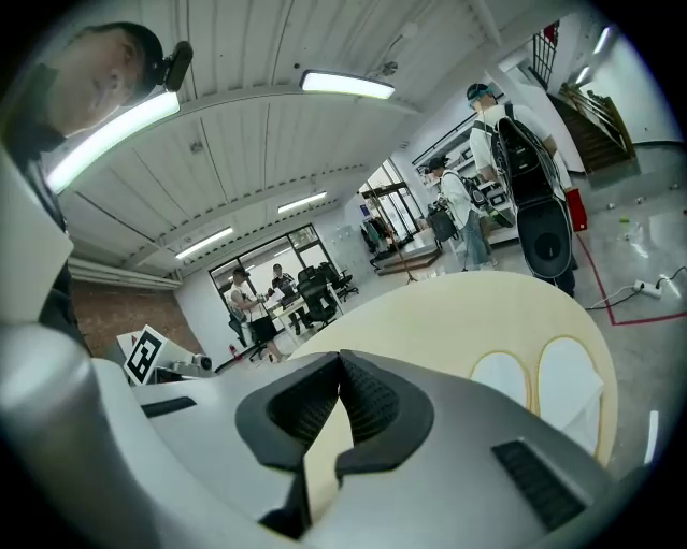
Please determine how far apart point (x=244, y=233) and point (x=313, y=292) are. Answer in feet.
10.1
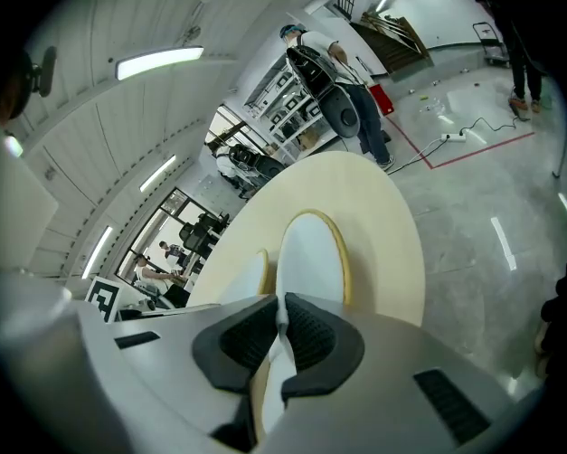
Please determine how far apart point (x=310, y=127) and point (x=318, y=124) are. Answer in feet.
1.0
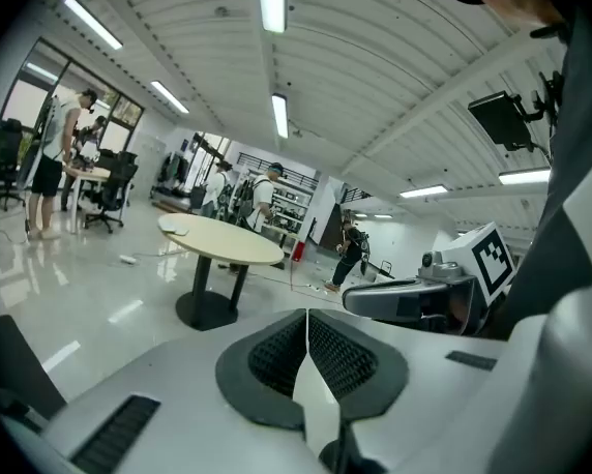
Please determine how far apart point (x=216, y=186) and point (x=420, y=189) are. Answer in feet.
12.4
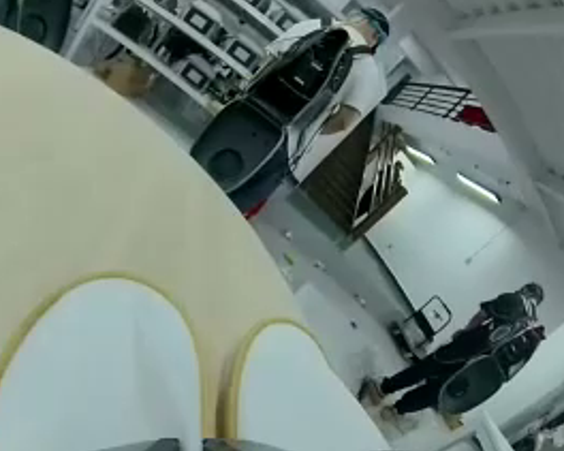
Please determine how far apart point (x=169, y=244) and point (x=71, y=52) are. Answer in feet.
10.1
